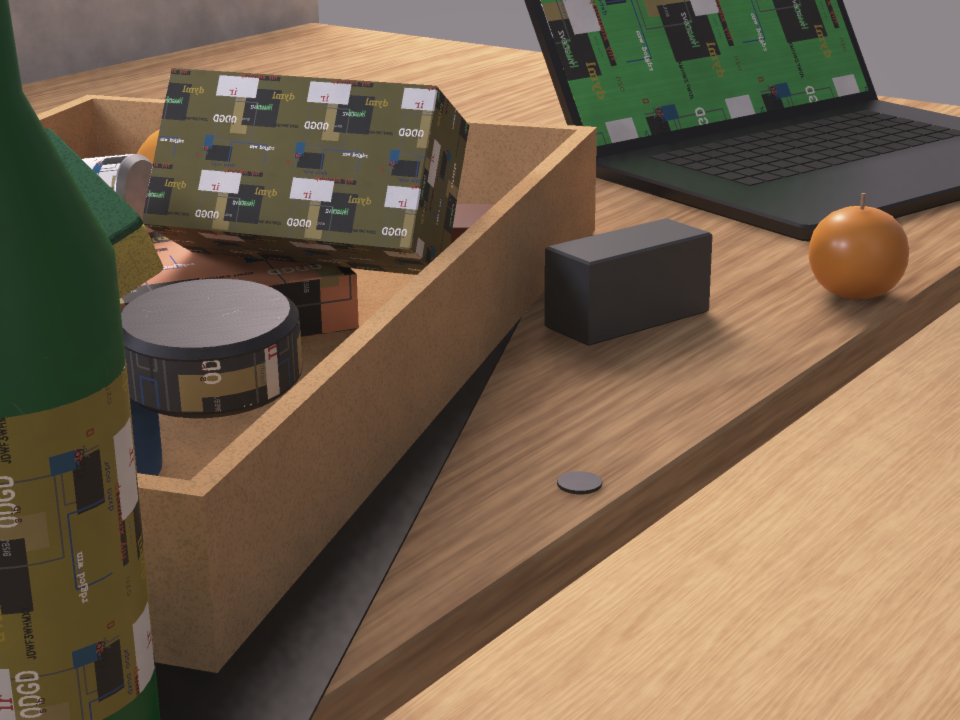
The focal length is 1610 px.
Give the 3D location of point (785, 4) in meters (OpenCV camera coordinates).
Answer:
(0.275, -0.320, 1.454)

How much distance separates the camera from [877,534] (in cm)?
268.9

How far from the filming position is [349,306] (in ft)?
3.12

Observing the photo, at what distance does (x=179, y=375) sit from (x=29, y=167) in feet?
0.82

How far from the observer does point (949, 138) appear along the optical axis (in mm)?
1348

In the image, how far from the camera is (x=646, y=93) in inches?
52.79

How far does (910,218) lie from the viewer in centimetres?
117.5

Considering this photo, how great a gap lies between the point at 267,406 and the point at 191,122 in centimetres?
18.5

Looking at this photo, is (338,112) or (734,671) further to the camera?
(734,671)

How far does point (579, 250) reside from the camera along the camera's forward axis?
943 millimetres

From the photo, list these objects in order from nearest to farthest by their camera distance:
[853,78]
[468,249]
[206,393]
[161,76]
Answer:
[206,393] < [468,249] < [853,78] < [161,76]

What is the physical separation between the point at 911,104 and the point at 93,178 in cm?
93.4

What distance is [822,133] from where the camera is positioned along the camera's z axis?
53.75 inches

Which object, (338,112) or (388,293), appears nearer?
(338,112)

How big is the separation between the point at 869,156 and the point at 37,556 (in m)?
0.95

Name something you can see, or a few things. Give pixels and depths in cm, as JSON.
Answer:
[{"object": "box", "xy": [307, 169], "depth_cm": 90.0}, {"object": "coin", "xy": [579, 482], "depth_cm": 76.8}]

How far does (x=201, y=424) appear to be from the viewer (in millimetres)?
829

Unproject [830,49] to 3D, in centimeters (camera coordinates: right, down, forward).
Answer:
(31.9, -28.3, 147.1)
